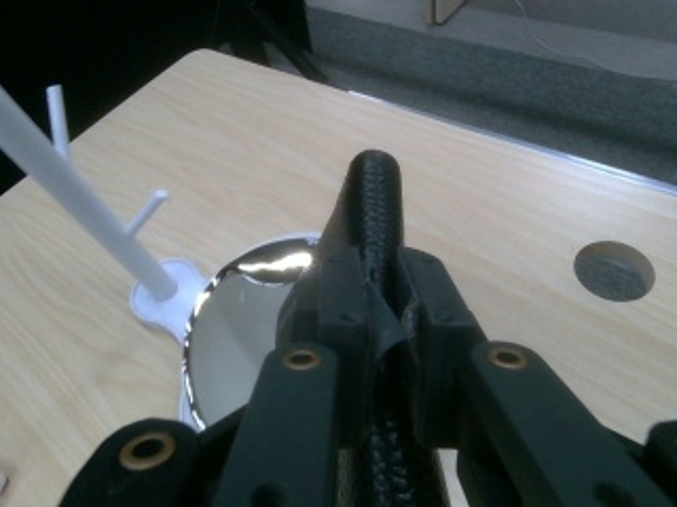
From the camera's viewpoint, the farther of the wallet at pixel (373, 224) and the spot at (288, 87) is the spot at (288, 87).
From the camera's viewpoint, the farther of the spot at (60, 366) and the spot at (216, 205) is the spot at (216, 205).
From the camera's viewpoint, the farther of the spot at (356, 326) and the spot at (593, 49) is the spot at (593, 49).
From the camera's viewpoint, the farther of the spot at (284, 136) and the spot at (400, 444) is the spot at (284, 136).
